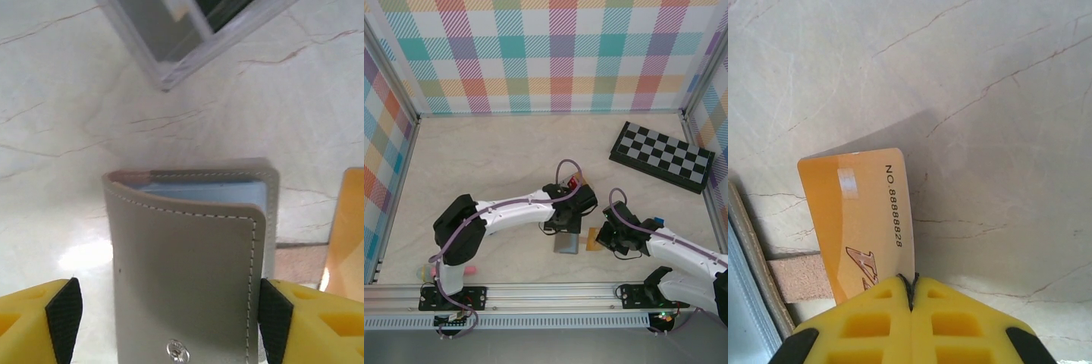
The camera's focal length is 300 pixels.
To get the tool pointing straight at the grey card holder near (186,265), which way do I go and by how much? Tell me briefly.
0.6 centimeters right and 0.6 centimeters up, roughly.
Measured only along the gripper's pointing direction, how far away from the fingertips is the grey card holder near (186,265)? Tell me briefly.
0.7 centimeters along the approach axis.
